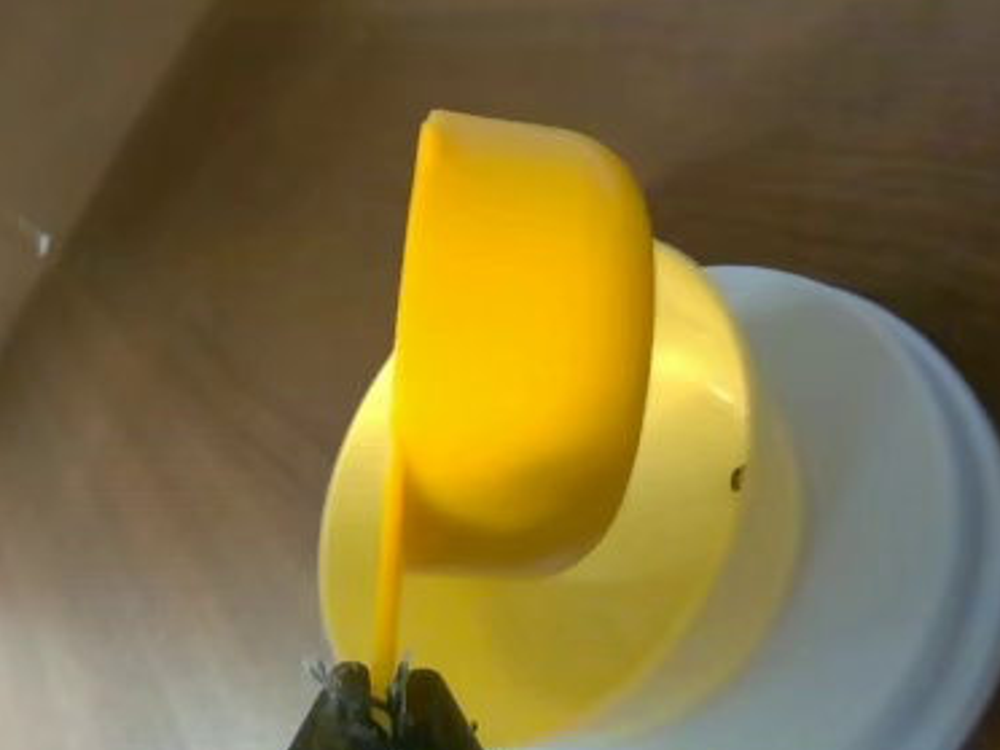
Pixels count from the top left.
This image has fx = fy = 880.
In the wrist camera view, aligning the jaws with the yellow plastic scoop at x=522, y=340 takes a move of 16 millimeters right and 30 millimeters up.
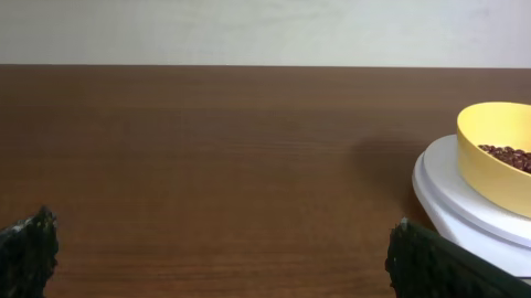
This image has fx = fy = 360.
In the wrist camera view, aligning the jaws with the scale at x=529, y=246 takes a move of 228 millimeters right and 139 millimeters down.
